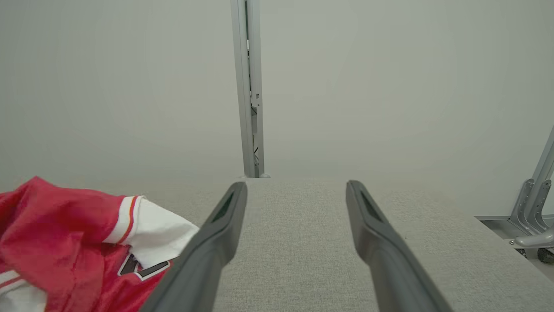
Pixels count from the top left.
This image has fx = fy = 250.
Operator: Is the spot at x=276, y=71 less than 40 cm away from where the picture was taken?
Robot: no
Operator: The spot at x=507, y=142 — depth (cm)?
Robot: 70.6 cm
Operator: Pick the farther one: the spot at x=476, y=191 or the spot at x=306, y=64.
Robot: the spot at x=476, y=191
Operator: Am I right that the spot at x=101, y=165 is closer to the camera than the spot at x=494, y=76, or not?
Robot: no
